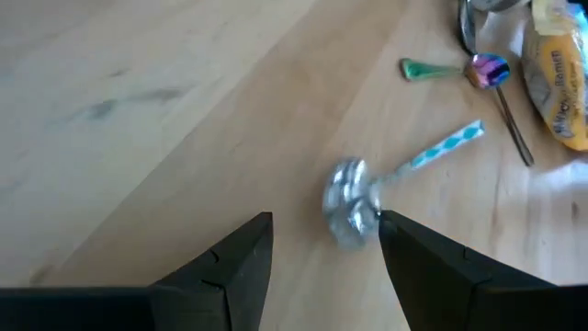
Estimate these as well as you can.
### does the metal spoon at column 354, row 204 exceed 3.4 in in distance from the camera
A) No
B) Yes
B

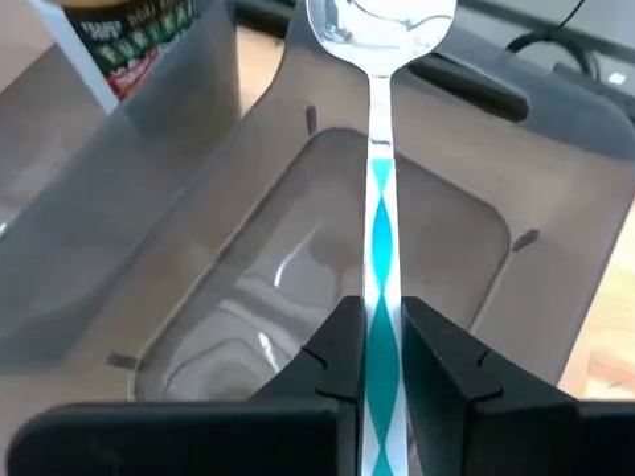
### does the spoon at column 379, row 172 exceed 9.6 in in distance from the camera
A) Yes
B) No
B

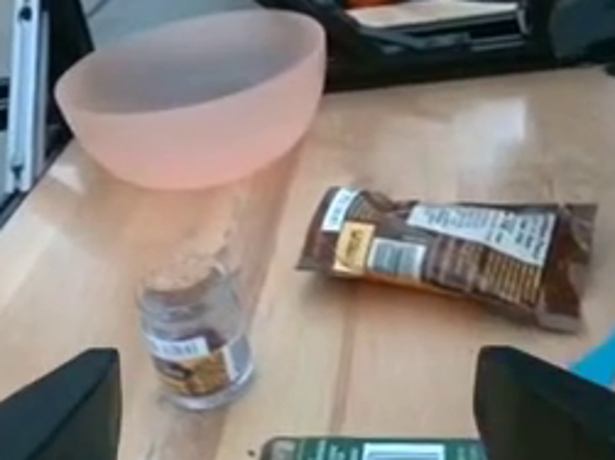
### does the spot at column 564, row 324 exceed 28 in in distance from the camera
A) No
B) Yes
A

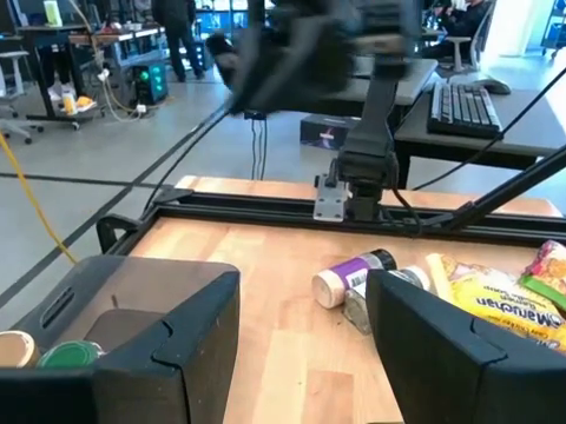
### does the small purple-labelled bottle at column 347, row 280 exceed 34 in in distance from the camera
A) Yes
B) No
B

